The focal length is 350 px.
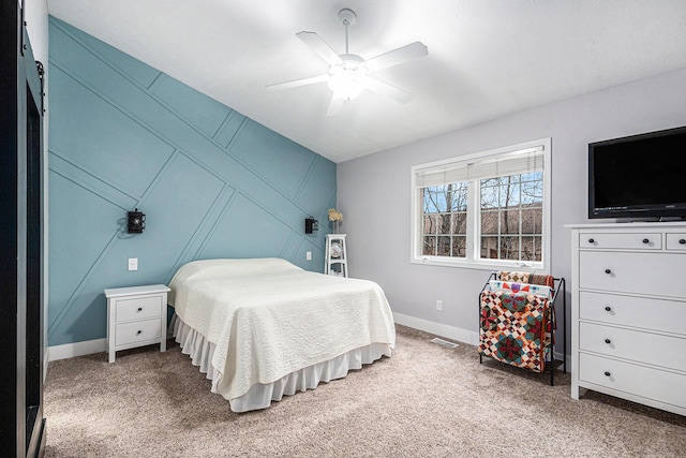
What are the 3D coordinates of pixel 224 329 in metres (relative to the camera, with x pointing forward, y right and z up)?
(2.26, -0.78, -0.66)

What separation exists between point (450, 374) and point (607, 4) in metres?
2.67

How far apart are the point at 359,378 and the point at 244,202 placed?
8.27ft

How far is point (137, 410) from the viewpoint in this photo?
7.28 ft

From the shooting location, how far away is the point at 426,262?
13.1 ft

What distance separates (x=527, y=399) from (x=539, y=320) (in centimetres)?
59

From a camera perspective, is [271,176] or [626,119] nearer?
[626,119]

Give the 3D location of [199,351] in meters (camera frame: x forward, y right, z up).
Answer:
(2.90, -1.20, -1.02)

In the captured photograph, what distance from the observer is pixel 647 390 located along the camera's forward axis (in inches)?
81.8

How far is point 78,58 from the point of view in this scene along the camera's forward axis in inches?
126

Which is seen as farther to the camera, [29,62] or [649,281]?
[649,281]

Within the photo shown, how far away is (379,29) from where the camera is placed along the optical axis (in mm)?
2447

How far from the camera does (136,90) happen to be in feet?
11.6

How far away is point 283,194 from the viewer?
462 centimetres

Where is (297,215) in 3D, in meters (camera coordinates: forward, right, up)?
(4.78, -0.63, 0.19)

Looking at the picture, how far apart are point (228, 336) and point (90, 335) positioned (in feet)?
6.41

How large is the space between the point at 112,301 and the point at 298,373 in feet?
5.85

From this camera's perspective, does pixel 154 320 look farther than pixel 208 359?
Yes

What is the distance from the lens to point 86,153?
3238mm

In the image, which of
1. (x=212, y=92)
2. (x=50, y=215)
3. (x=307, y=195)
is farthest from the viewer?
(x=307, y=195)

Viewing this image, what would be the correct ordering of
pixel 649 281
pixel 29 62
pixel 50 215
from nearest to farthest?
pixel 29 62 < pixel 649 281 < pixel 50 215

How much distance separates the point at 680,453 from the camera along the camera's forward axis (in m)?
1.79

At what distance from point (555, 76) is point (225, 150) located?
3.37 meters
